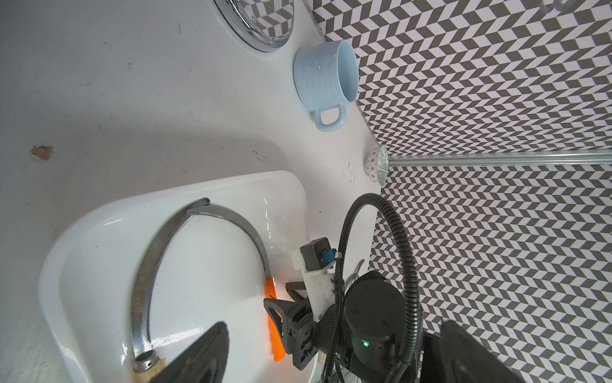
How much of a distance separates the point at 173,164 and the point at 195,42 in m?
0.133

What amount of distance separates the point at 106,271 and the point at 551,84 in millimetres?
780

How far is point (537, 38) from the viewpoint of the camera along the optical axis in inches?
14.98

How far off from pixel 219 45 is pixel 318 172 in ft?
0.930

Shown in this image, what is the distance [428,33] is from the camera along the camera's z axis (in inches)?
16.14

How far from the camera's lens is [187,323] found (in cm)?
26.3

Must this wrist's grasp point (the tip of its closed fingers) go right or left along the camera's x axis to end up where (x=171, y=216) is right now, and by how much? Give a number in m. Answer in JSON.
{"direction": "left", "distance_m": 0.168}

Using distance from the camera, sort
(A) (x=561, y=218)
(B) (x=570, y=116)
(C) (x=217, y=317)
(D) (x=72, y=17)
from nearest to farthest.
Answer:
(D) (x=72, y=17) < (C) (x=217, y=317) < (B) (x=570, y=116) < (A) (x=561, y=218)

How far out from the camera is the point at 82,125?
178 mm

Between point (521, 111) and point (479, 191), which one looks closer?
point (521, 111)

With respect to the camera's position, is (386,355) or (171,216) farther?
(171,216)

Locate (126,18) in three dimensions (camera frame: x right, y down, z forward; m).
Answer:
(-0.179, -0.157, 0.195)

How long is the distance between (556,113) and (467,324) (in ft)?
1.951

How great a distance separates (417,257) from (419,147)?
375 mm

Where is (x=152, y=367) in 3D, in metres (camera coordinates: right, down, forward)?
(-0.181, 0.160, 0.225)

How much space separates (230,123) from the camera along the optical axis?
0.955ft

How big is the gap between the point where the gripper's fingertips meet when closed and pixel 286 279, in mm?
289

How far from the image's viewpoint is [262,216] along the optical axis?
352 millimetres

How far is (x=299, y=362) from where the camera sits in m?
0.273

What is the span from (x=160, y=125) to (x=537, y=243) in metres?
0.911

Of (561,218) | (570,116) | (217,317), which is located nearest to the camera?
(217,317)

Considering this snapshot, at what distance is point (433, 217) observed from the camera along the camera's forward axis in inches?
30.49

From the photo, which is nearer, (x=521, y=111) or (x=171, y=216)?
(x=171, y=216)

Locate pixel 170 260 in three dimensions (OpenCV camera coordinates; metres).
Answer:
(-0.173, 0.059, 0.241)

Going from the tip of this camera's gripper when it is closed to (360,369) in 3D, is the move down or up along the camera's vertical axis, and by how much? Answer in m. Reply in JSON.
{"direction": "down", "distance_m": 0.112}

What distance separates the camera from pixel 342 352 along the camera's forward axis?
241 millimetres

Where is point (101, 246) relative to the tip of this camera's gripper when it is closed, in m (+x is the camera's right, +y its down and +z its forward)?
(-0.199, -0.016, 0.096)
